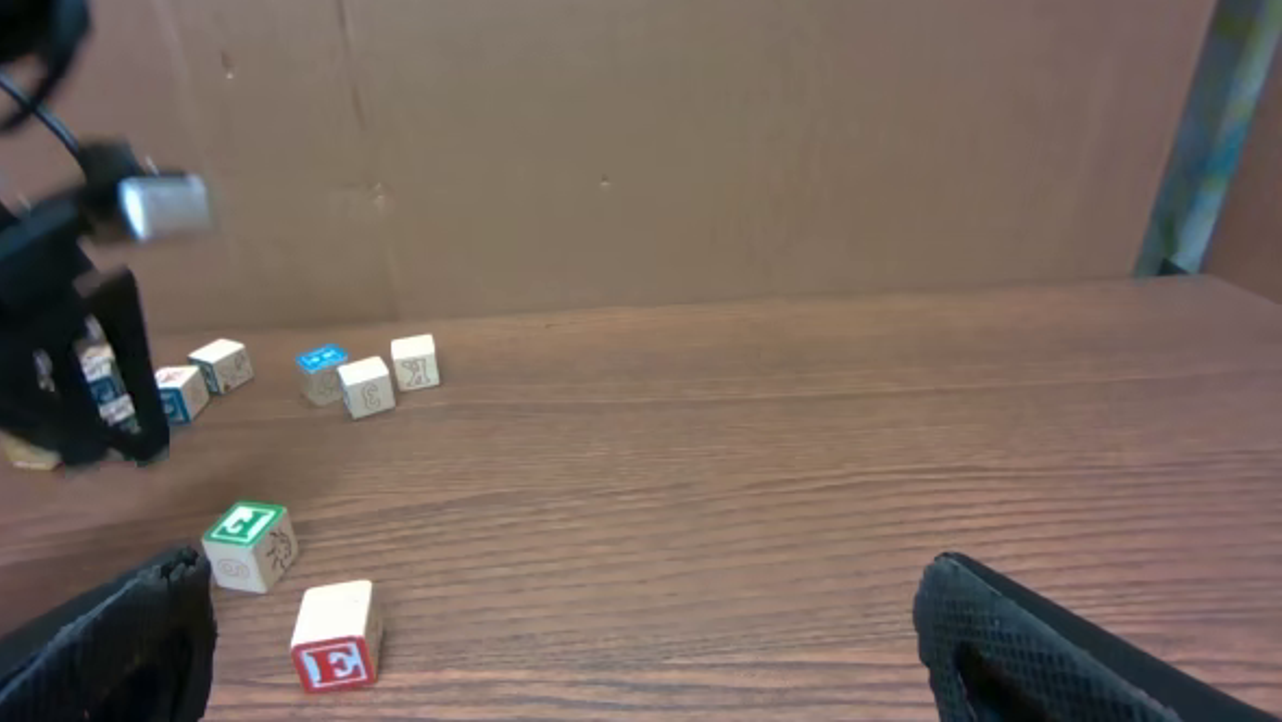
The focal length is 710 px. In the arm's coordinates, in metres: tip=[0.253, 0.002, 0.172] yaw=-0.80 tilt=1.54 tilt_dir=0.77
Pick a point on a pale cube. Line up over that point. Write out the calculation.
Pale cube: pixel (366, 386)
Where the gripper would land: below the image
Error right in the image ≈ -0.160 m
Error up in the image ≈ 0.345 m
Image right, in the arm's axes = (cos(yaw), sin(yaw)) = (cos(-0.80), sin(-0.80)) = (0.697, -0.717)
Image up, in the arm's axes = (-sin(yaw), cos(yaw)) = (0.717, 0.697)
Move = error right * image right + error up * image up = -0.160 * (0.697, -0.717) + 0.345 * (0.717, 0.697) = (0.136, 0.355) m
Goal = tip + move = (0.253, 0.002) + (0.136, 0.355) = (0.389, 0.357) m
Distance to move = sqrt(0.136^2 + 0.355^2) = 0.380 m
Lined up already (within 0.02 m)? 0.380 >= 0.02, so no
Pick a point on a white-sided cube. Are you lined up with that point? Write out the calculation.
White-sided cube: pixel (250, 538)
Where the gripper would land: below the image
Error right in the image ≈ -0.172 m
Error up in the image ≈ 0.191 m
Image right, in the arm's axes = (cos(yaw), sin(yaw)) = (cos(-0.80), sin(-0.80)) = (0.697, -0.717)
Image up, in the arm's axes = (-sin(yaw), cos(yaw)) = (0.717, 0.697)
Move = error right * image right + error up * image up = -0.172 * (0.697, -0.717) + 0.191 * (0.717, 0.697) = (0.017, 0.256) m
Goal = tip + move = (0.253, 0.002) + (0.017, 0.256) = (0.270, 0.258) m
Distance to move = sqrt(0.017^2 + 0.256^2) = 0.257 m
Lined up (within 0.02 m)? 0.257 >= 0.02, so no
